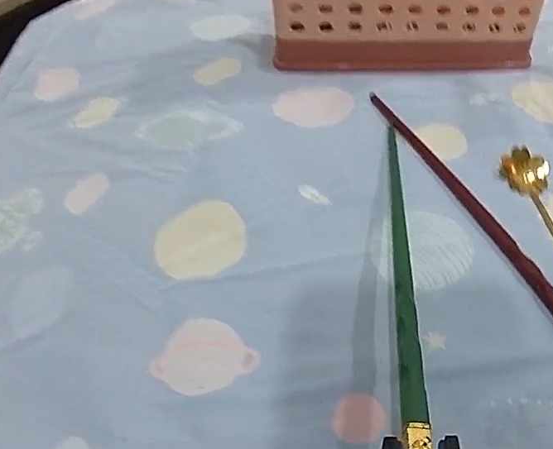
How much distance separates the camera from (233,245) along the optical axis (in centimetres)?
23.7

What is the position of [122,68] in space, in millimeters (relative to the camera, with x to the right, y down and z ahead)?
(-125, -124, 377)

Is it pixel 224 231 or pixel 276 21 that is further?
pixel 276 21

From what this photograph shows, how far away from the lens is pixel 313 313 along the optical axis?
0.204 metres

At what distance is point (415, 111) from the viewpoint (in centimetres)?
29.5

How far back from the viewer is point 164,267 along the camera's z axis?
23.5cm

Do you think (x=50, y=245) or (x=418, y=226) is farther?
(x=50, y=245)

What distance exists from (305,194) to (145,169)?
3.84 inches

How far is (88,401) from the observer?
19.2cm

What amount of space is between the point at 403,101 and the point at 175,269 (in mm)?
171

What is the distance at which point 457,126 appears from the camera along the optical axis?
28.0cm

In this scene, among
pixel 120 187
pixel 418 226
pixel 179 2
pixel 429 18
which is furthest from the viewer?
pixel 179 2

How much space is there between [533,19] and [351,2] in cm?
12.6

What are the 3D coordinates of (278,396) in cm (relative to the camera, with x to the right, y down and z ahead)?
(-0.1, 6.3, 18.1)

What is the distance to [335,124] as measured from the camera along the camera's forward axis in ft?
0.962

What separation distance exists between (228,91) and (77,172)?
0.356 feet

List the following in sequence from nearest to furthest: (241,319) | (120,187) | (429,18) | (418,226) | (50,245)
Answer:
(241,319) < (418,226) < (50,245) < (120,187) < (429,18)

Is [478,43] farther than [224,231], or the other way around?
[478,43]

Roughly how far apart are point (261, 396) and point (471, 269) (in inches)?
4.10

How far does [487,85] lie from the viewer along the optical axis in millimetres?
308

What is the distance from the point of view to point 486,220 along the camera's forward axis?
0.732ft

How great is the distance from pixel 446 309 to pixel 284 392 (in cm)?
7.4

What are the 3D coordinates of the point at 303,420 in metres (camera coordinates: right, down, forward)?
(0.008, 0.069, 0.173)
